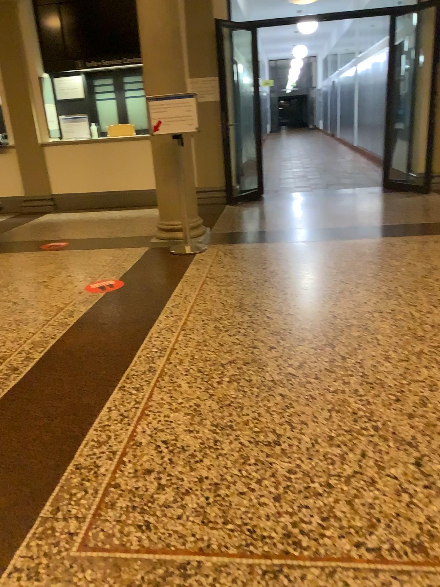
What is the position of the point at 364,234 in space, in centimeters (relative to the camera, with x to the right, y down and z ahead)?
(136, -50, 455)

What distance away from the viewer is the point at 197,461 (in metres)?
1.75

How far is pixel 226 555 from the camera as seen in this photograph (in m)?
1.36

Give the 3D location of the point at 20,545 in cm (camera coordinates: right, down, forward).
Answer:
(-59, 77, 145)

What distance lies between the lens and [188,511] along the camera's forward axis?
153 cm

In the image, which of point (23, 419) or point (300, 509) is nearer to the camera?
point (300, 509)

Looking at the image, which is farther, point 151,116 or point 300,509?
point 151,116

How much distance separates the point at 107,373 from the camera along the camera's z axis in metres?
2.40

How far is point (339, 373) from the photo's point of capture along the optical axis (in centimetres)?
226

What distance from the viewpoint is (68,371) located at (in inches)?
96.4

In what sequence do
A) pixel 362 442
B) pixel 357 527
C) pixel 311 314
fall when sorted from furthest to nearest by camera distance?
pixel 311 314, pixel 362 442, pixel 357 527

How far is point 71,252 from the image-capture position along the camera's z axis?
474 centimetres

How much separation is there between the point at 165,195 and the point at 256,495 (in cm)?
351

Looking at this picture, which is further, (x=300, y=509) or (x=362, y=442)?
(x=362, y=442)

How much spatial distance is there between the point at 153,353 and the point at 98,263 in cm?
195

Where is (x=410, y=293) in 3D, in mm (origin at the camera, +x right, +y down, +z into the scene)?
(1223, 41, 3107)

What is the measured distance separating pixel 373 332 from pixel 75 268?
2.66 metres

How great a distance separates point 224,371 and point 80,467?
2.73ft

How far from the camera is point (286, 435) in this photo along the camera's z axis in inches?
73.0

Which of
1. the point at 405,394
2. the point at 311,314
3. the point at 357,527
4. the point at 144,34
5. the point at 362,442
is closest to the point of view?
the point at 357,527

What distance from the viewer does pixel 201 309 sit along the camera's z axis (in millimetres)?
3117

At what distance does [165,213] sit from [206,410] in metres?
3.03

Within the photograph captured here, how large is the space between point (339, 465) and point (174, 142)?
11.3 feet
